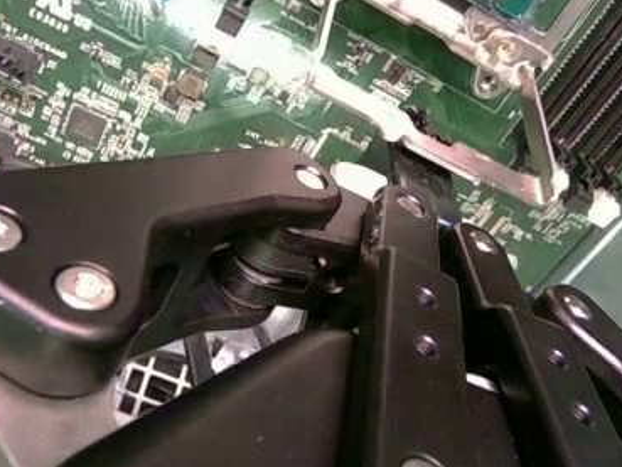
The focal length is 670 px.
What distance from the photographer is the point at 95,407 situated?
0.239 ft

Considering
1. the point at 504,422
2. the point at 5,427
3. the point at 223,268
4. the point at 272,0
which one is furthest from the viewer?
the point at 272,0

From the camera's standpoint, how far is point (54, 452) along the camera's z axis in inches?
2.63

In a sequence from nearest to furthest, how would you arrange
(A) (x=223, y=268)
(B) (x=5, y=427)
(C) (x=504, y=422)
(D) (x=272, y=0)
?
(B) (x=5, y=427) < (C) (x=504, y=422) < (A) (x=223, y=268) < (D) (x=272, y=0)

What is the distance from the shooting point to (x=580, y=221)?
0.222 m

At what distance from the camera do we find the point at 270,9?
0.186 meters

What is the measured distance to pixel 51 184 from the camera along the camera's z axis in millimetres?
83

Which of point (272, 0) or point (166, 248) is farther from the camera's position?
point (272, 0)

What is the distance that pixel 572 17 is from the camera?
181mm

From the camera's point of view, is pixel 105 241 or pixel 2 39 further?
pixel 2 39

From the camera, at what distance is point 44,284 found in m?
0.070

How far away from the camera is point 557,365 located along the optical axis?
0.092 metres

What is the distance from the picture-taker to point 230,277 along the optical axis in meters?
0.112

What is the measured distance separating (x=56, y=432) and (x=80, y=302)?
0.042ft

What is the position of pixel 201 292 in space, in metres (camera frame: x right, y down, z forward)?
(-0.018, 0.009, 0.110)

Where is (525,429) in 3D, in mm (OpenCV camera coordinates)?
(27, 25, 85)

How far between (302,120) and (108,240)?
0.436 feet

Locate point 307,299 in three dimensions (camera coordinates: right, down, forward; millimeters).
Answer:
(0, 11, 117)

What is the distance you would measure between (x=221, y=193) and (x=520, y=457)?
0.054 meters

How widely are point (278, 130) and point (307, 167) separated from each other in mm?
93

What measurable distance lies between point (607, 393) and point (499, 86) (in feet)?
0.371

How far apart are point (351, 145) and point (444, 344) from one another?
0.428 ft

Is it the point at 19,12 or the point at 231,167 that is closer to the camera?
the point at 231,167
